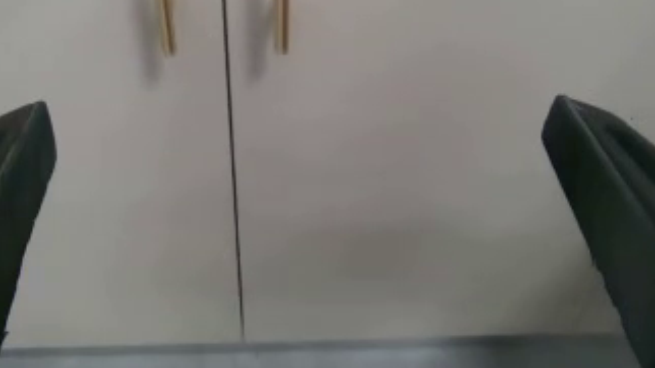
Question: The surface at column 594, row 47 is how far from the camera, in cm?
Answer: Approx. 56.0 cm

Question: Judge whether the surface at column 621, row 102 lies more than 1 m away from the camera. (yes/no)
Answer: No

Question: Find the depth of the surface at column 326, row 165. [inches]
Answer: Approx. 24.6 in

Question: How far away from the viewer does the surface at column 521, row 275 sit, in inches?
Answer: Approx. 30.6 in

